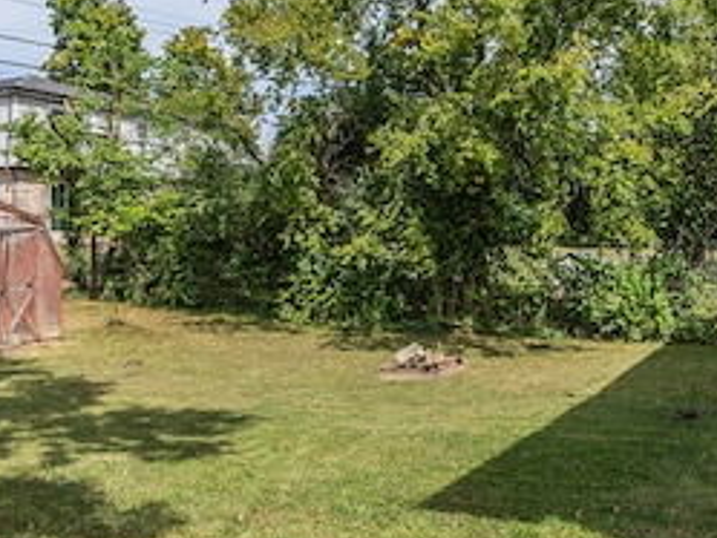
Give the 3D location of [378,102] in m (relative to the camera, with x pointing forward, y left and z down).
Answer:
(15.34, -0.31, -2.87)

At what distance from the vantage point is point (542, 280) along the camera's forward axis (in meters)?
14.7

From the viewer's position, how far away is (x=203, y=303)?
58.4 ft

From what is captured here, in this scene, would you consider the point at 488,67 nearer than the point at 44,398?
No

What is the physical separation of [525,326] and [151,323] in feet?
21.3

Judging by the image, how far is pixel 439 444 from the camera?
24.4 ft

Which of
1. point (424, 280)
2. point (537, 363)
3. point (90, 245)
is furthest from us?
point (90, 245)

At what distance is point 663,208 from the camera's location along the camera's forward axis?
48.3 ft

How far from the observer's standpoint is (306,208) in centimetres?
1553

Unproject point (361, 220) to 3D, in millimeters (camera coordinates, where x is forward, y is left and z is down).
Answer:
(15096, -12, -834)

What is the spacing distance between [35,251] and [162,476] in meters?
7.72

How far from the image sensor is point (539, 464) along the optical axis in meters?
6.77

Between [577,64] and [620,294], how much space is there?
3.97 metres

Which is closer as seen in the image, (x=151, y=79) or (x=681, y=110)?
(x=681, y=110)

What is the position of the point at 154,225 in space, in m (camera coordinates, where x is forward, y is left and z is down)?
(17.68, 4.13, -0.87)

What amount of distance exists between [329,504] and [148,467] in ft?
5.58

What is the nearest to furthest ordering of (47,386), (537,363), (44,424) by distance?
1. (44,424)
2. (47,386)
3. (537,363)

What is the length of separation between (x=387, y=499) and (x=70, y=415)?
397 centimetres

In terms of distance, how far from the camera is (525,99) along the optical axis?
1247 centimetres

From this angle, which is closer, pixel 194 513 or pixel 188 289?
pixel 194 513

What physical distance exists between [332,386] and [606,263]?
606 cm

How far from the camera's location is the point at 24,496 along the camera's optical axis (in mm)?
5857

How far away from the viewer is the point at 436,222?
48.9 feet
